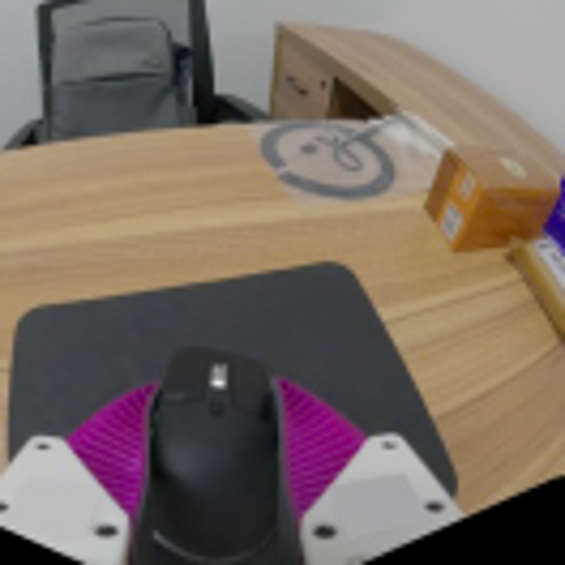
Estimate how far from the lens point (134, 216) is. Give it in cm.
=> 30.4 cm
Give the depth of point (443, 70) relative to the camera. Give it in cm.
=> 89.3 cm
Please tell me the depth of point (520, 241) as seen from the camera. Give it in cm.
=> 32.7 cm
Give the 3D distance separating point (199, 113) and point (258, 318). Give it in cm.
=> 72.1 cm
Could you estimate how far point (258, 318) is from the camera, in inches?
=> 9.9 in
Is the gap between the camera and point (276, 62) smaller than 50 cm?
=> nope
